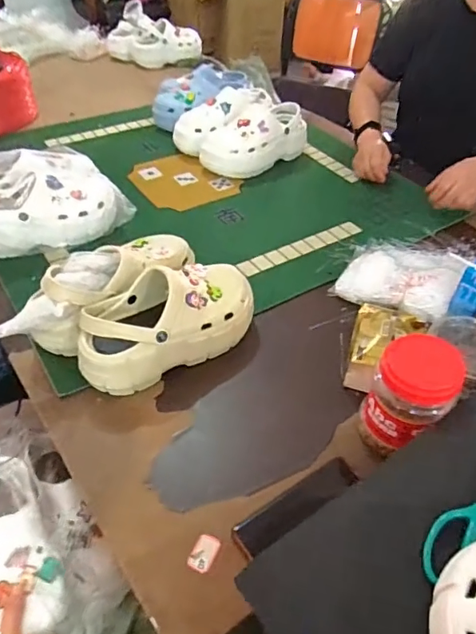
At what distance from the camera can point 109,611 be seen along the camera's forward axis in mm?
634

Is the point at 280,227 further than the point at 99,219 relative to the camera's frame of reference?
Yes

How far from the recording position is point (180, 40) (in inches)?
64.46

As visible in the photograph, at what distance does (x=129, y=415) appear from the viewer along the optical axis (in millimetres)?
651

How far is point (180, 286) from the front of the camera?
66.6cm

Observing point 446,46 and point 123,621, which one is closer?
point 123,621

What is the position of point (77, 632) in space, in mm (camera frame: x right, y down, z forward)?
(-210, 414, 660)

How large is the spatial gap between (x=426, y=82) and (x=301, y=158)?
0.341 metres

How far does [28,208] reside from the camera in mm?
838

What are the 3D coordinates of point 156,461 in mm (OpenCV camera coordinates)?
(-98, 172, 600)

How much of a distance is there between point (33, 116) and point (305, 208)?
0.794 metres

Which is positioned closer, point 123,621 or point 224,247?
point 123,621

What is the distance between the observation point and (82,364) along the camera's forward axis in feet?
2.157

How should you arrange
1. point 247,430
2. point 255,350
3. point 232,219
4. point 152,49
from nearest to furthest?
point 247,430 < point 255,350 < point 232,219 < point 152,49

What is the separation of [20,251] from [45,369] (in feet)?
0.888

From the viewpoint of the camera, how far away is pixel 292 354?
2.448ft

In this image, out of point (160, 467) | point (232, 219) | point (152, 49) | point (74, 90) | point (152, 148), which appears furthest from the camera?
point (152, 49)

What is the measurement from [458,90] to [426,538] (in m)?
1.040

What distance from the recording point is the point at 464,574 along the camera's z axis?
0.366m

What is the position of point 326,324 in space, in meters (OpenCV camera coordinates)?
(0.138, 0.012, 0.784)

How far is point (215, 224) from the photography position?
3.296ft

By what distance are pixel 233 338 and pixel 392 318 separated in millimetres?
229

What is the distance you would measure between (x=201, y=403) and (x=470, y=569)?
0.387 metres
